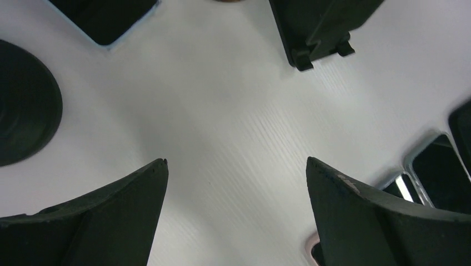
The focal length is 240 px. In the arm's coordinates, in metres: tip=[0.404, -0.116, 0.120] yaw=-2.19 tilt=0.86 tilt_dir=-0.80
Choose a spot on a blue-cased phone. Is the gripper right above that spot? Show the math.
Blue-cased phone: at (105, 16)
Where the gripper would land: (216, 147)
Gap right in the image ≈ -0.091 m
Gap up in the image ≈ 0.110 m
Image right, in the arm's axes = (cos(yaw), sin(yaw)) = (cos(-2.19), sin(-2.19)) = (-0.580, -0.814)
Image up, in the arm's axes = (-sin(yaw), cos(yaw)) = (0.814, -0.580)
Move = gap right × image right + gap up × image up = -0.091 × (-0.580, -0.814) + 0.110 × (0.814, -0.580) = (0.142, 0.010) m
New position = tip + move = (0.404, -0.116) + (0.142, 0.010) = (0.546, -0.106) m
Length of the move = √(0.142² + 0.010²) = 0.142 m
Lined up (within 0.02 m)? 0.142 ≥ 0.02, so no
